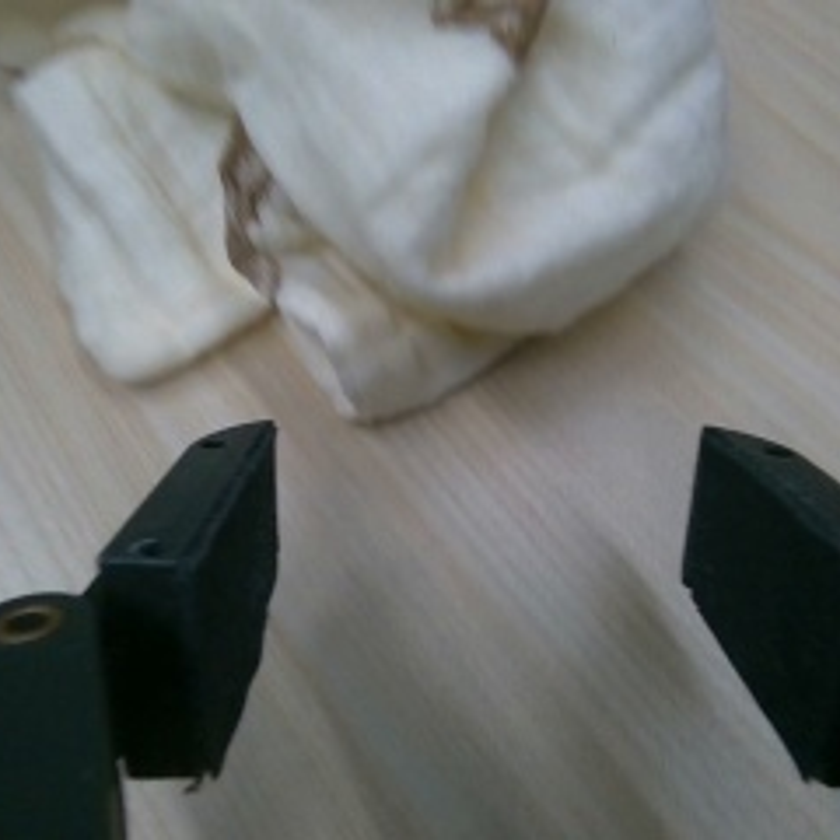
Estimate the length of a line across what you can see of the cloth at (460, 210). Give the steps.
Real span ≈ 12.4 cm
Edges: (57, 210), (701, 210)
Apparent span = 701 − 57 = 644 px
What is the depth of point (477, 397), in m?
0.133
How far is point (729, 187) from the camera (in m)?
0.155
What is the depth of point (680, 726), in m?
0.108
